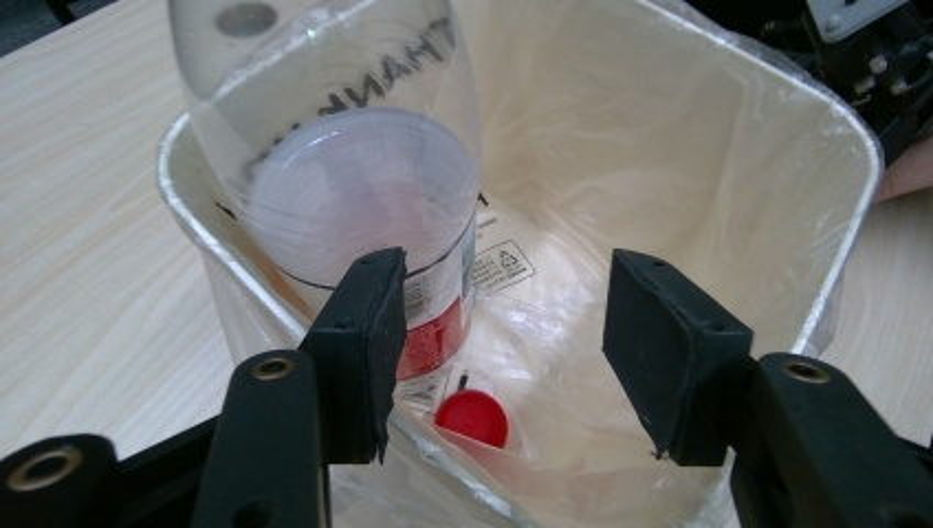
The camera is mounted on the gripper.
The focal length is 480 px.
The cream bin at pixel (x=848, y=166) sits toward which compass direction, west or east, if this photo was taken with the camera level and looking south?
=> west
When adding a border on one side to centre the cream bin at pixel (x=848, y=166), which side is left without a border, right or left?
=> left
